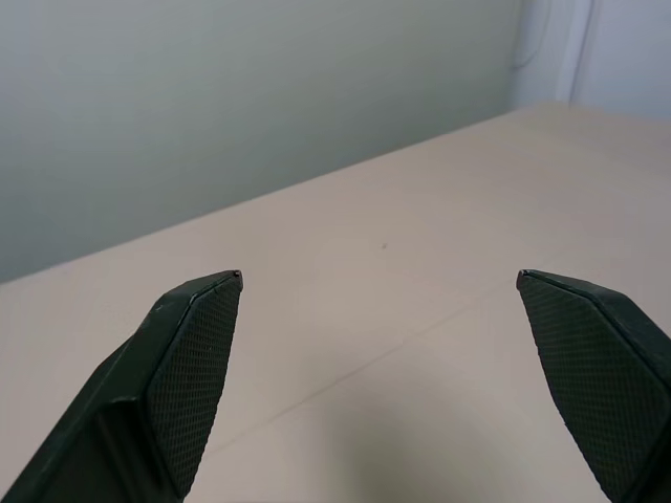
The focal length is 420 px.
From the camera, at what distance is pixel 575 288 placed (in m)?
0.080

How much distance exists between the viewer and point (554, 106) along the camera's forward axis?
0.918 meters

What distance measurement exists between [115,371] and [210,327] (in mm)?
21

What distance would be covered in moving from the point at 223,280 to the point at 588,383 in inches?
2.97

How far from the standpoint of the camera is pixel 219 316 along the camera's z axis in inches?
3.39

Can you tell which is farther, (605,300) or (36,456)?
(605,300)

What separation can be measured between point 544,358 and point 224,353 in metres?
0.071

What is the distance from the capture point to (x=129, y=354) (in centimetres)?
6.4

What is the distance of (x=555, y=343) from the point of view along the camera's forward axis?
0.283 feet

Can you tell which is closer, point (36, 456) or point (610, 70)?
point (36, 456)

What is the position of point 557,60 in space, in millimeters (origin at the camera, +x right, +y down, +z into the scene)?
(562, -490, 1030)

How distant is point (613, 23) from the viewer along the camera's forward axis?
90.7cm

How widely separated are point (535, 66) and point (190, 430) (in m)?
1.276

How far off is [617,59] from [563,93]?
0.441 feet

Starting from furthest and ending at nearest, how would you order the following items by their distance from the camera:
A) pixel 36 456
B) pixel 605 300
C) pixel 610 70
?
pixel 610 70, pixel 605 300, pixel 36 456

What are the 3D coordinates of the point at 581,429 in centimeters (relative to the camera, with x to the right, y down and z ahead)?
(4.7, 3.4, 7.7)

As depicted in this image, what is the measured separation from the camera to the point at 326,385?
1.170ft

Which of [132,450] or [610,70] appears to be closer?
[132,450]

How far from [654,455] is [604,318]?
0.022 m

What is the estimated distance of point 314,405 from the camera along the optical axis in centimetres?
34.0

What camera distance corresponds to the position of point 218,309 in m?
0.086

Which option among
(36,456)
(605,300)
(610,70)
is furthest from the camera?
(610,70)

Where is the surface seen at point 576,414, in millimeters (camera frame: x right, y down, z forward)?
(47, 31, 79)
